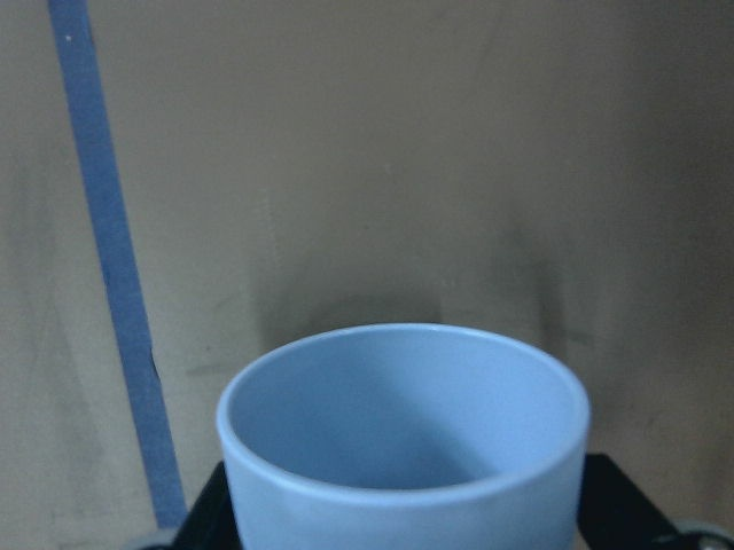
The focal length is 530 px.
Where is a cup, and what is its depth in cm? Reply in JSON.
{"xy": [414, 435], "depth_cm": 14.9}
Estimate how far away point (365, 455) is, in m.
0.148
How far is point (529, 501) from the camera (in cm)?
11.0
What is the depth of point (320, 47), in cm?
14.5
